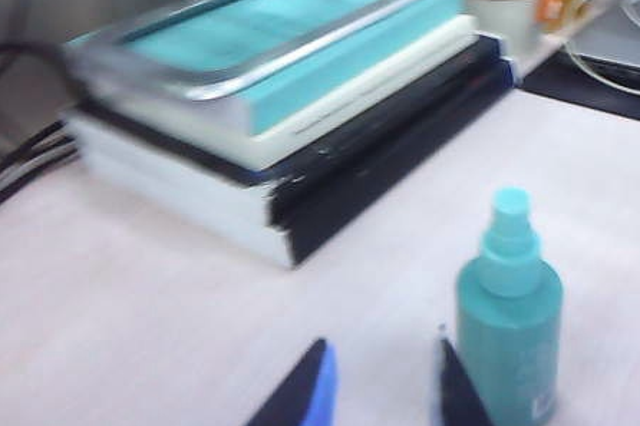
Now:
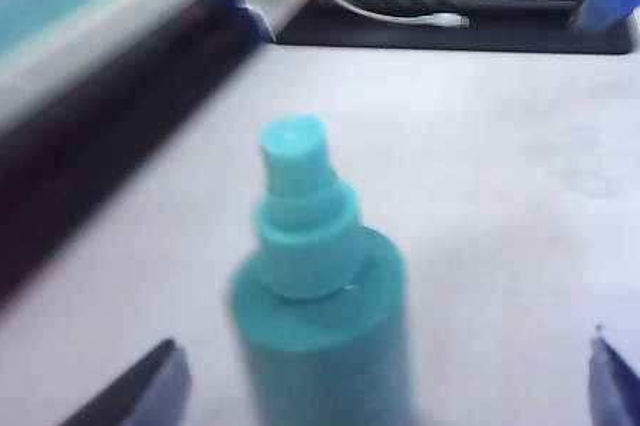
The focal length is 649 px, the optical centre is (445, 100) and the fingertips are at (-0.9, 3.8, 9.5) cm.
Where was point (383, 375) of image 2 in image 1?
[534, 356]
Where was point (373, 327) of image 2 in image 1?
[535, 325]
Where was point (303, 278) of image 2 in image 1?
[500, 284]
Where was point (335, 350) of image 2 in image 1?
[509, 331]
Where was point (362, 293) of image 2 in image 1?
[533, 303]
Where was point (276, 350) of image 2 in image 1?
[477, 320]
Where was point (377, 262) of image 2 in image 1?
[547, 287]
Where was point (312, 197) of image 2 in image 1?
[514, 239]
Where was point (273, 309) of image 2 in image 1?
[480, 295]
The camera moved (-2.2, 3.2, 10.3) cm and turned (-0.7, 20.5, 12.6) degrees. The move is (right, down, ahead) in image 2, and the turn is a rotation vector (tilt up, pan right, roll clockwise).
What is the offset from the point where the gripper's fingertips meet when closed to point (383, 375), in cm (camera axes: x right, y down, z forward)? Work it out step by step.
Same point in image 1: (534, 356)
Lens distortion: small, but the shift is too small to rely on once the turn is undone
Depth by eye: about 17.4 cm
Right of the camera = (x - centre x) * depth / focal length = (383 - 445) * 17.4 / 649 = -1.7 cm
Down from the camera = (y - centre y) * depth / focal length = (375 - 100) * 17.4 / 649 = 7.4 cm
Offset = (right, down, depth) - fingertips = (-1.7, 7.4, 17.4) - (-0.9, 3.8, 9.5) = (-0.8, 3.6, 7.9) cm
Between the fingers? no
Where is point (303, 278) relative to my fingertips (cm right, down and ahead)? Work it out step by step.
Same point in image 1: (500, 284)
Lens distortion: small, but the shift is too small to rely on once the turn is undone
Depth by eye: about 15.6 cm
Right of the camera = (x - centre x) * depth / focal length = (303 - 445) * 15.6 / 649 = -3.4 cm
Down from the camera = (y - centre y) * depth / focal length = (278 - 100) * 15.6 / 649 = 4.3 cm
Offset = (right, down, depth) - fingertips = (-3.4, 4.3, 15.6) - (-0.9, 3.8, 9.5) = (-2.5, 0.5, 6.1) cm
Between the fingers? no
